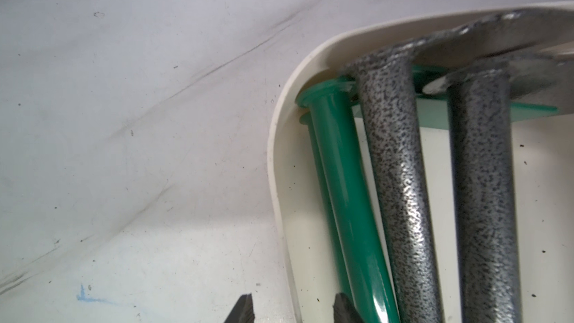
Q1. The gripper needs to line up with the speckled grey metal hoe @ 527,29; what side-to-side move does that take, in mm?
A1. Best guess: 83 mm right.

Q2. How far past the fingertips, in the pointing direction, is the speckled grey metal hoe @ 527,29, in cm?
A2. Roughly 2.9 cm ahead of the tips.

